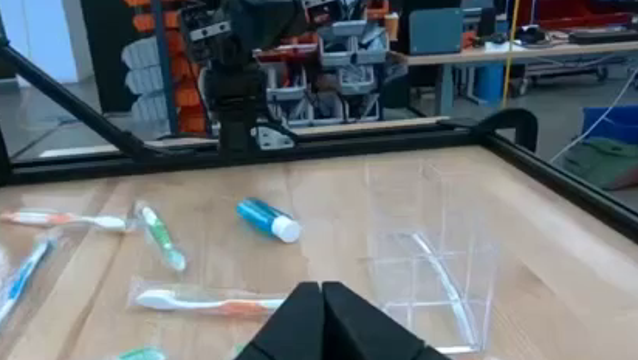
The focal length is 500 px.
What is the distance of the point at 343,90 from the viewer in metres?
2.339

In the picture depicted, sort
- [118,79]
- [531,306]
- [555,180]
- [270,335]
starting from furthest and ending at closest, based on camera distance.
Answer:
1. [118,79]
2. [555,180]
3. [531,306]
4. [270,335]

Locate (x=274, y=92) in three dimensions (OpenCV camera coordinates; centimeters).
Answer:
(-20.9, -39.7, 230.4)

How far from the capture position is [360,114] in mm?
2409

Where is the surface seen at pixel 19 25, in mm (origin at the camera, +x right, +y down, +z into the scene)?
(-2853, -1469, 4549)

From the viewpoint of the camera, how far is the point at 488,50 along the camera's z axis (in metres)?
2.299

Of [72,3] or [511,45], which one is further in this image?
[72,3]

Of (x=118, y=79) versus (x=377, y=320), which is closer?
(x=377, y=320)

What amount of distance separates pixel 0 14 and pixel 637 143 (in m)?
5.201

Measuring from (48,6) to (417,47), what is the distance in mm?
3875

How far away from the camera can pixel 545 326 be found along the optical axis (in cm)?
36.7

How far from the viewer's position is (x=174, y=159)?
2.381ft

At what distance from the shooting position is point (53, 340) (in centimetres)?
35.7

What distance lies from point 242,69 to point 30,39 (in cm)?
488.4

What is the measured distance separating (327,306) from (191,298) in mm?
348

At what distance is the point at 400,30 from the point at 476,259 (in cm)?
203.8

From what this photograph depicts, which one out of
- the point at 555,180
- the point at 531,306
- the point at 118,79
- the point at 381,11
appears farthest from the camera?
the point at 118,79

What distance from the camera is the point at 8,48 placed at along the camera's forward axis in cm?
64.6

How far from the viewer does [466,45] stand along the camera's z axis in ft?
7.835

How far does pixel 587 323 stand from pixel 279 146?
1.605 feet

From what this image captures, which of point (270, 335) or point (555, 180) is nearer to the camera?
point (270, 335)

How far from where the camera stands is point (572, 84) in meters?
4.851

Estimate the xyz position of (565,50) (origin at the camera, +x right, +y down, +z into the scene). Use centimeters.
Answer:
(105.5, -55.2, 228.8)
